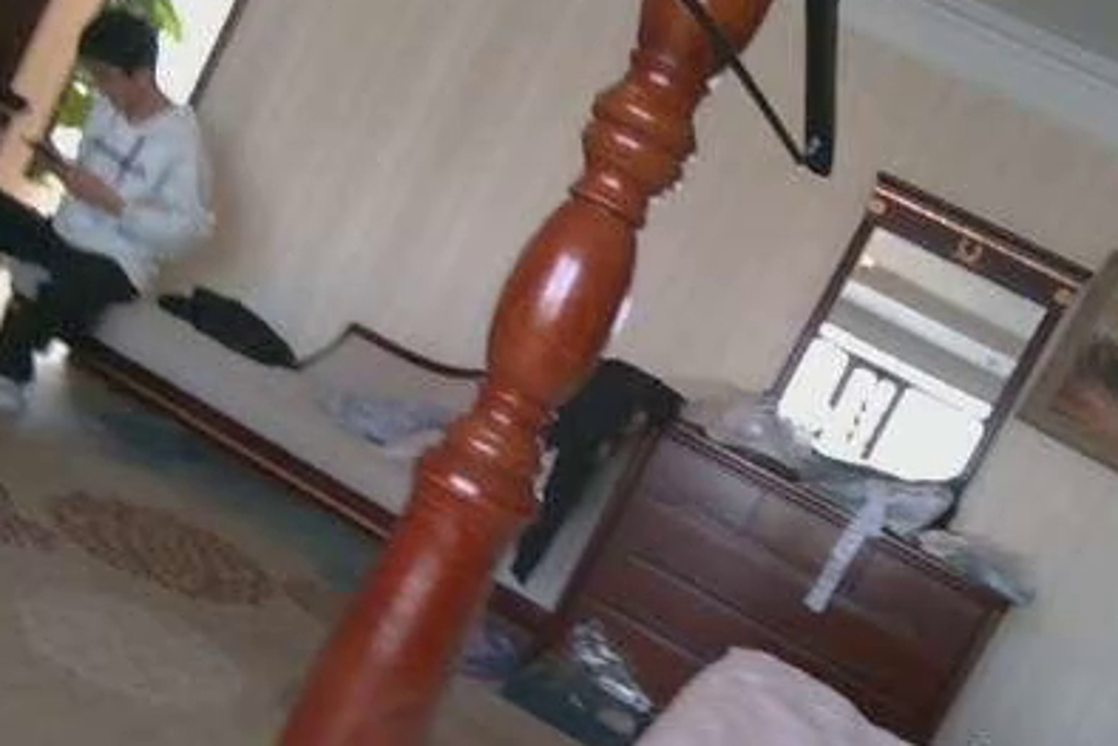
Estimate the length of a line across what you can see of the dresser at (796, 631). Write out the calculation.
True size ≈ 110.3 cm
Edges: (610, 531), (944, 711)
Apparent size = √((944 - 610)² + (711 - 531)²) = 379 px
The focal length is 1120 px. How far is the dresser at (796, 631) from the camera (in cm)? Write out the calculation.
Depth = focal length × true size / apparent size = 1120 × 110.3 / 379 = 326.0 cm
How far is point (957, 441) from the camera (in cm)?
360.8
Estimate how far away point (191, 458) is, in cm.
375.1
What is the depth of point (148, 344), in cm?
335.2
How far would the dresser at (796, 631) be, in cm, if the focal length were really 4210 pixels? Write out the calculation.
Depth = focal length × true size / apparent size = 4210 × 110.3 / 379 = 1225.2 cm
